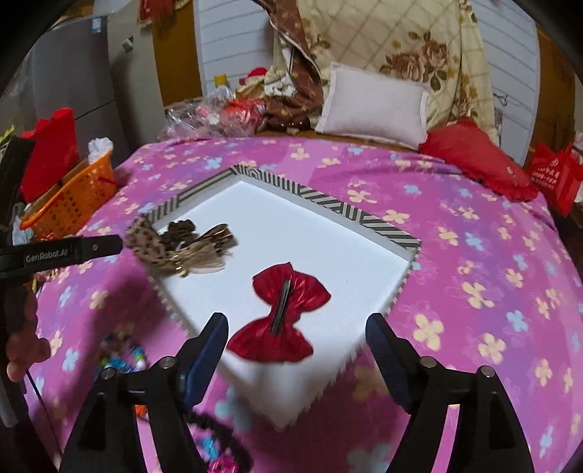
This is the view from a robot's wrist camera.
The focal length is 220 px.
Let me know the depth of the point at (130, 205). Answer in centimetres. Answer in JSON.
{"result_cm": 39.1}
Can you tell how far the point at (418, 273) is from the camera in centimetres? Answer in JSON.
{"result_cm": 23.6}
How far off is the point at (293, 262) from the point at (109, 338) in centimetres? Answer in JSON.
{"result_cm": 24.0}
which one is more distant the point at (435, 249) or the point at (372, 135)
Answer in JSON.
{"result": "point at (372, 135)"}
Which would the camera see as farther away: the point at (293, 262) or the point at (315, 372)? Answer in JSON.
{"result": "point at (293, 262)"}
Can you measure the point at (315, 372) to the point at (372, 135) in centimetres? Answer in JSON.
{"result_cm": 76.4}
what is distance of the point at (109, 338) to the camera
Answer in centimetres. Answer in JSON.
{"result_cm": 18.2}
